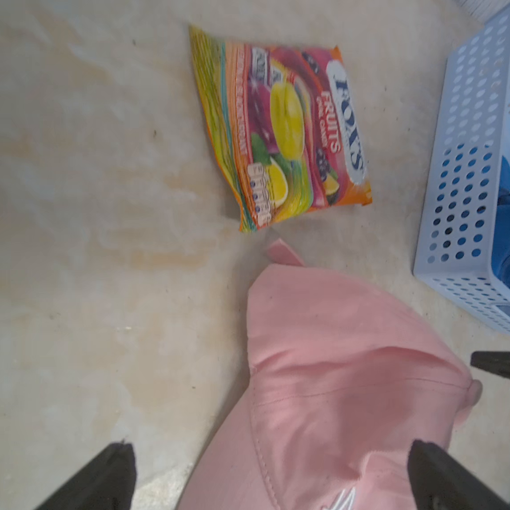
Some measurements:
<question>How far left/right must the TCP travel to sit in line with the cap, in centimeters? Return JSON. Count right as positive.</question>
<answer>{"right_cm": 4.5}</answer>
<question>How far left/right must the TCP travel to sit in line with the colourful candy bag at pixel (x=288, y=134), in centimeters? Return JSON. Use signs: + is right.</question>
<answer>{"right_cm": 2.0}</answer>
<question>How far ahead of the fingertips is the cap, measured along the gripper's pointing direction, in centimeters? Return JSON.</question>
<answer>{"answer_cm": 7.7}</answer>
